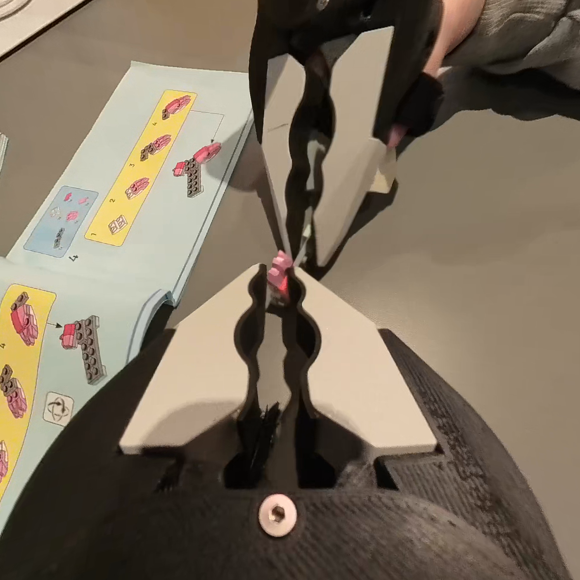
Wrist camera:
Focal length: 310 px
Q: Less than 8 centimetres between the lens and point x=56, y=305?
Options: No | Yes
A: No
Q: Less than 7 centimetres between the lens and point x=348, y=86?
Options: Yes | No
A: No
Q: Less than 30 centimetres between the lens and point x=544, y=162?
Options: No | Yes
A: Yes
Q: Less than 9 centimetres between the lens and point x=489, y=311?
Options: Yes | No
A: No
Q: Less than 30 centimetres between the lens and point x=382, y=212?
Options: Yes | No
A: Yes
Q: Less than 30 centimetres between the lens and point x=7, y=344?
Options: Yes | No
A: Yes
